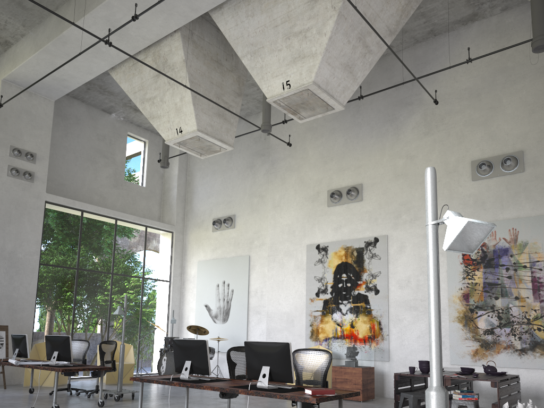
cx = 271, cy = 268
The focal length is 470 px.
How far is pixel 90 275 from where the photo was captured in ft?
101

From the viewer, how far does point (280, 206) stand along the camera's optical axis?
13541mm

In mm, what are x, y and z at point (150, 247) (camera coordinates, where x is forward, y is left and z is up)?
(43920, 11476, 1984)

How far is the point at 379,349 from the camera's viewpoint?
1108 cm

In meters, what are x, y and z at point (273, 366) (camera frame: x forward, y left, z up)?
(5.51, -0.02, -1.15)

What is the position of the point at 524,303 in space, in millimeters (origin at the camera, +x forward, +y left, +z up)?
(9302, -5025, -681)

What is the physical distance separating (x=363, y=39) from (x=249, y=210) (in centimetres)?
704

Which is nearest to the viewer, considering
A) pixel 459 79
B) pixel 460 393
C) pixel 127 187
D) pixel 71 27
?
pixel 460 393

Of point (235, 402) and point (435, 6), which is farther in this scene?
point (435, 6)

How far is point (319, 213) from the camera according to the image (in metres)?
12.7

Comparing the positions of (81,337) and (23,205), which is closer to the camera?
(23,205)

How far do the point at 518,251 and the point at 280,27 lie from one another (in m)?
6.44

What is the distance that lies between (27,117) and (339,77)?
28.6 feet

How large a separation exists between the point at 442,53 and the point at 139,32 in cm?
697

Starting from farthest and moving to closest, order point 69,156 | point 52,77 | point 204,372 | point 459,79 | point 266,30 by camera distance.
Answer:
point 69,156, point 52,77, point 459,79, point 266,30, point 204,372

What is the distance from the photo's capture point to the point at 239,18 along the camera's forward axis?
30.3 feet

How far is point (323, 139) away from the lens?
42.3ft

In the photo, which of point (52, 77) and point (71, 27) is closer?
point (71, 27)

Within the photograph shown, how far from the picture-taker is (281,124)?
13917 mm

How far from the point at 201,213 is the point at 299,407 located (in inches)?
482

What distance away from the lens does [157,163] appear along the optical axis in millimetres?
16960

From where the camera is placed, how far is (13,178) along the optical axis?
12.2 meters

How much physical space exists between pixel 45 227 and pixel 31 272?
2078cm
